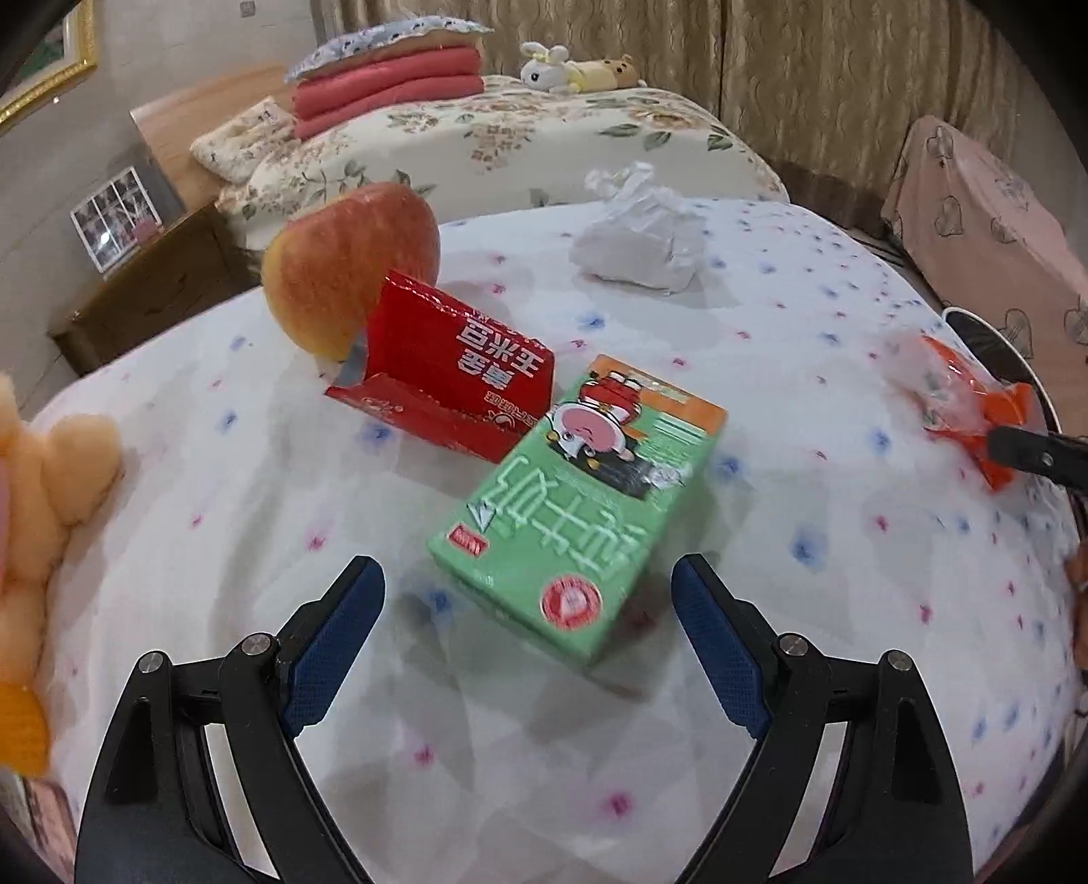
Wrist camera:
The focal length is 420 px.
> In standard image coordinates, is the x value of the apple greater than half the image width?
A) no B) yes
A) no
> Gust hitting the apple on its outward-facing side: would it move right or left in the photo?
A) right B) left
A) right
